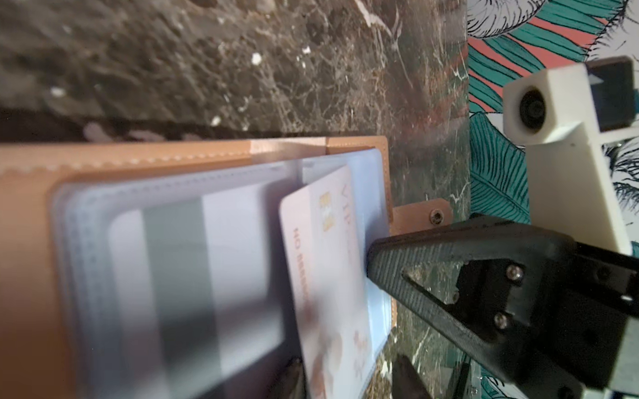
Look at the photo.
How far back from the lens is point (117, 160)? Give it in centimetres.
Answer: 6.4 centimetres from the camera.
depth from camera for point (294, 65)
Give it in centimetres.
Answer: Roughly 11.2 centimetres.
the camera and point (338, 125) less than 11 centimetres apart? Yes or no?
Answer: No
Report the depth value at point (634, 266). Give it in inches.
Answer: I'd say 4.3 inches.
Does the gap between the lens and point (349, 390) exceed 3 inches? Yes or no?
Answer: Yes
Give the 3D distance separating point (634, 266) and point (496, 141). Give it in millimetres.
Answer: About 535 millimetres, straight-line.
